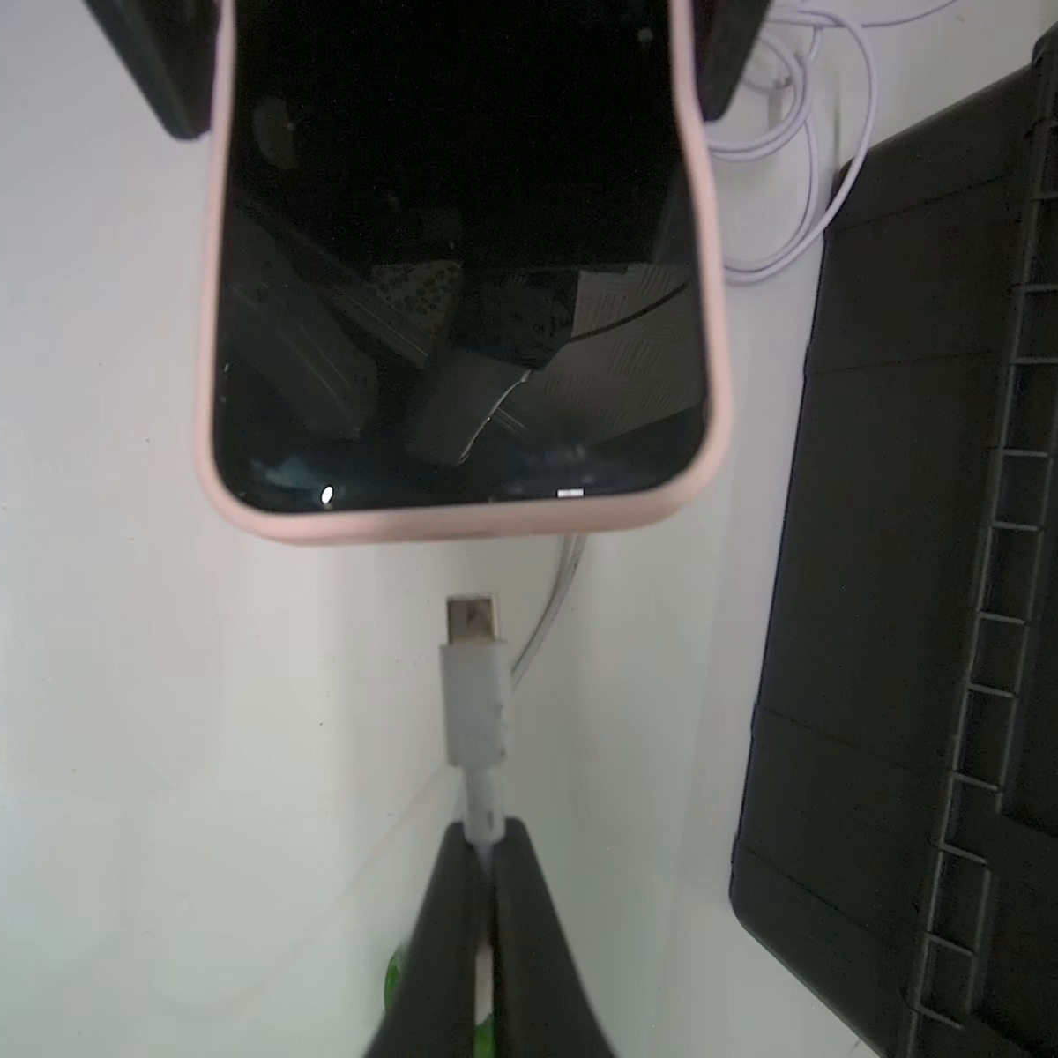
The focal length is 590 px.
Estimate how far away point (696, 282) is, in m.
0.08
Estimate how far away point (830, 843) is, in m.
0.28
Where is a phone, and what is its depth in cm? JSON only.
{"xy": [436, 321], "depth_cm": 8.3}
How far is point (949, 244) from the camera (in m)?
0.26
